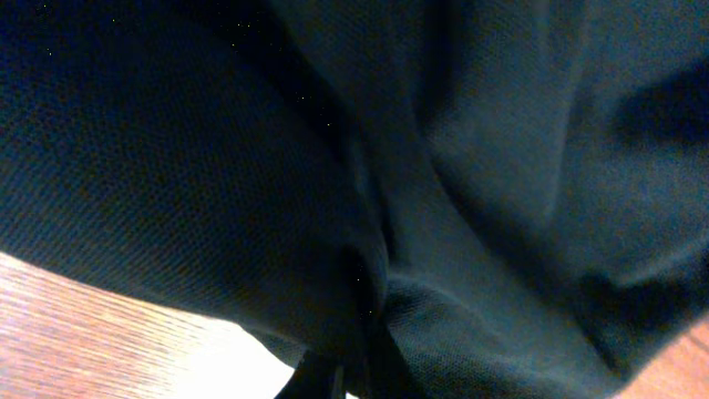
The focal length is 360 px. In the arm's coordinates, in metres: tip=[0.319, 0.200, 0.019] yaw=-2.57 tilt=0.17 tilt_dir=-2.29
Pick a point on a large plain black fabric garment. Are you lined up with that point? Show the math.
Large plain black fabric garment: pixel (390, 181)
Spot straight below the gripper: (337, 269)
Offset right in the picture ≈ 0.016 m
Offset up in the picture ≈ 0.031 m
Picture right, in the arm's axes = (cos(yaw), sin(yaw)) = (cos(-2.57), sin(-2.57)) = (-0.841, -0.541)
Picture up, in the arm's axes = (-sin(yaw), cos(yaw)) = (0.541, -0.841)
Move = offset right · picture right + offset up · picture up = 0.016 · (-0.841, -0.541) + 0.031 · (0.541, -0.841) = (0.003, -0.035) m
Target = tip + move = (0.319, 0.200) + (0.003, -0.035) = (0.322, 0.165) m
Length of the move = √(0.003² + (-0.035)²) = 0.035 m
Lined up (within 0.02 m)? 0.035 ≥ 0.02, so no
